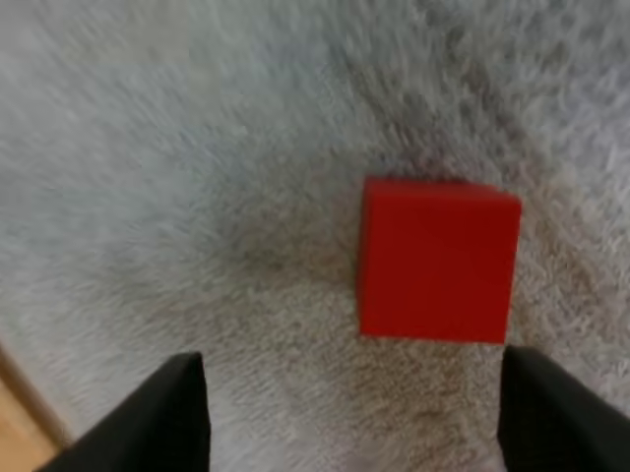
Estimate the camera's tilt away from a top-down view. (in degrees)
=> 12 degrees.
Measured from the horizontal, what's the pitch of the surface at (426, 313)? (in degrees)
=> 2 degrees.
